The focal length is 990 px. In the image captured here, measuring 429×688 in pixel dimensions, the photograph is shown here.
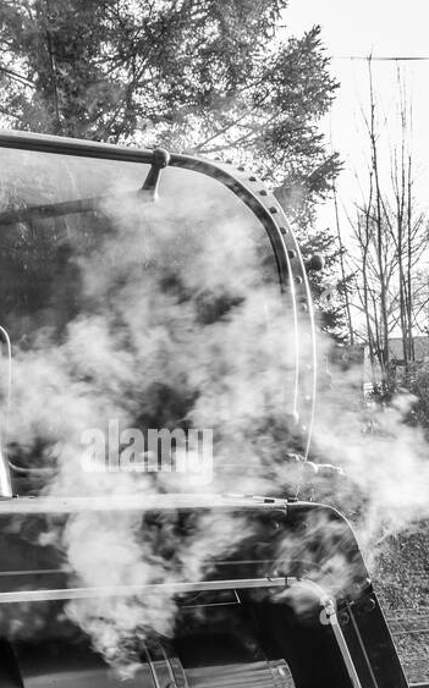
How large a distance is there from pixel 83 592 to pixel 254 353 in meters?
1.11

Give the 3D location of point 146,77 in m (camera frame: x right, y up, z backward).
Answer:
(-0.74, 2.76, -11.03)

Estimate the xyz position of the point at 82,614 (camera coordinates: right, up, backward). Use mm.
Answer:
(-293, -599, -2128)

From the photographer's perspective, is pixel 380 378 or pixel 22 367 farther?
pixel 380 378

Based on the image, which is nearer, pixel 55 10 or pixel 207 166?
pixel 207 166

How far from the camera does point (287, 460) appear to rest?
2.78 metres

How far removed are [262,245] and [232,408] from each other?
1.60 feet

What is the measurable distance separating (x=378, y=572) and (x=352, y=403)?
12.3 ft

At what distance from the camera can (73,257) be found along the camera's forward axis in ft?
8.99

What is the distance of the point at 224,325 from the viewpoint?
2.90 metres

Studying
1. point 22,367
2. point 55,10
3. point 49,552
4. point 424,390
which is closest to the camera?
point 49,552

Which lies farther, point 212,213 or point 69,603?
point 212,213

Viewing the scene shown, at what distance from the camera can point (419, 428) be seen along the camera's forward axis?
1440 cm

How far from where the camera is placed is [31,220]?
2707mm

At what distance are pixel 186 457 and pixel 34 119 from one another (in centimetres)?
837

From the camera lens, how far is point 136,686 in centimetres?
214

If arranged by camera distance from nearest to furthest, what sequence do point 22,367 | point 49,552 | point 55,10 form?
point 49,552
point 22,367
point 55,10

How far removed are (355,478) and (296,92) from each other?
8.94 m

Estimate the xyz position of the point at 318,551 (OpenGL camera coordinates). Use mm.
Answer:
(242, -480, -2262)

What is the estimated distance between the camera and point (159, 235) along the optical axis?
2863mm

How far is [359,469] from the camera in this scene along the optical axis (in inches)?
137

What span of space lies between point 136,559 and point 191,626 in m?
0.54

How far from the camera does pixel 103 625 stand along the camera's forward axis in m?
2.20
